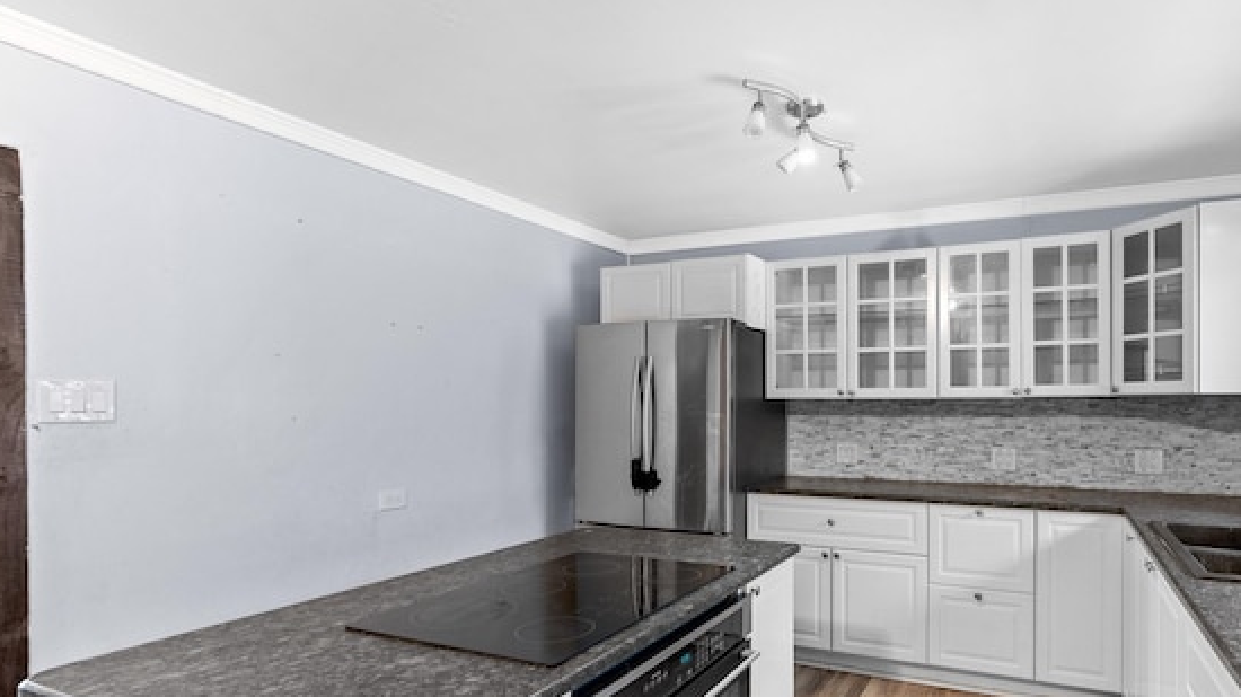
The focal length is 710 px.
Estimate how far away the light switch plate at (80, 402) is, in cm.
203.0
